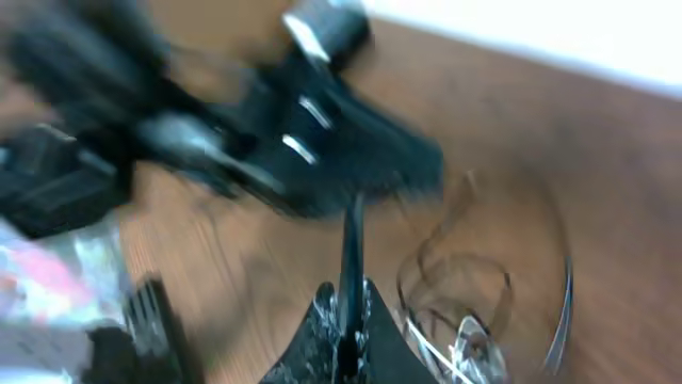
So how far away from us is the spot at pixel (424, 322) in this picture (cm)?
41.8 centimetres

Camera-to-spot at pixel (590, 152) range (cm)?
43.2 centimetres

Tell me the distance from the camera to the spot at pixel (357, 338). Give it in cm.
7.0 centimetres

